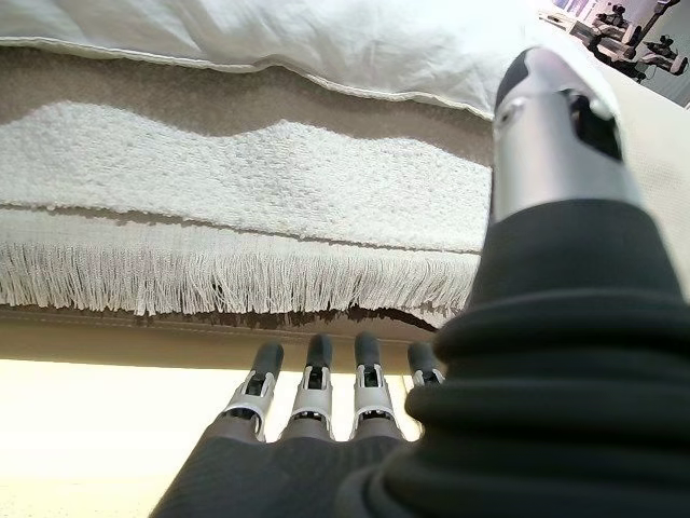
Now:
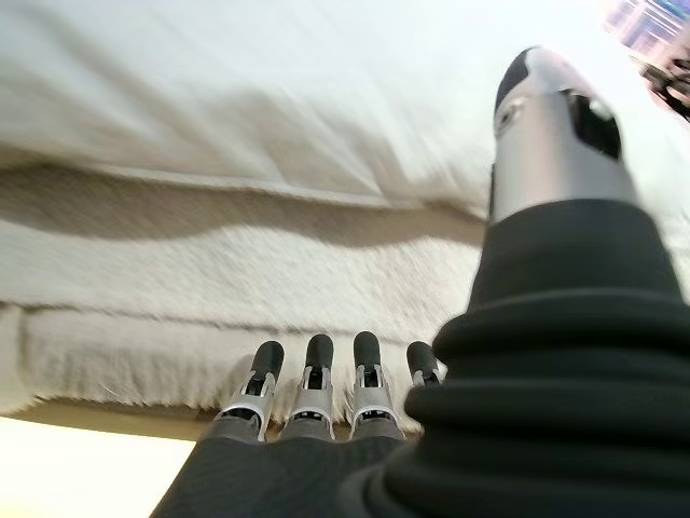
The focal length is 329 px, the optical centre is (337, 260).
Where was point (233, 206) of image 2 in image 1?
[51, 80]
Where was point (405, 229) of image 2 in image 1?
[259, 111]
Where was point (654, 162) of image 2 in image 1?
[504, 39]
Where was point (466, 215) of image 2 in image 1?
[319, 94]
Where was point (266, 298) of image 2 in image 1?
[102, 179]
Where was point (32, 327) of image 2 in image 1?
out of view
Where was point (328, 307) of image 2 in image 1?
[178, 191]
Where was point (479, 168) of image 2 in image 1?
[305, 25]
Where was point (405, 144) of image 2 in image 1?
out of view
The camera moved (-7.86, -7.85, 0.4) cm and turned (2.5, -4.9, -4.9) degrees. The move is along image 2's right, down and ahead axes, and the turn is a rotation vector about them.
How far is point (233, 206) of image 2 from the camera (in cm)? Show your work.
In image 1: (51, 80)
Lens distortion: small
With the camera's turn undone = (51, 80) rotated by (-2.5, 4.9, 4.9) degrees = (117, 88)
Disparity in y = 88 - 206 = -118 px
Pixels from centre = 88 - 260 = -172 px
Depth = (focal length * move down - pixels from centre * move ahead) / disparity = (329 * (-7.85) - (-172) * 0.4) / (-118) = (-2582.65 - (-68.8)) / (-118) = -2513.85 / (-118) = 21.3 cm
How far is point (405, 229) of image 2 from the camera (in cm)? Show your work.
In image 1: (259, 111)
Lens distortion: small
With the camera's turn undone = (259, 111) rotated by (-2.5, 4.9, 4.9) degrees = (301, 125)
Disparity in x = 301 - 405 = -104 px
Pixels from centre = 301 - 337 = -36 px
Depth = (focal length * move right - pixels from centre * move ahead) / disparity = (329 * (-7.86) - (-36) * 0.4) / (-104) = (-2585.94 - (-14.4)) / (-104) = -2571.54 / (-104) = 24.7 cm
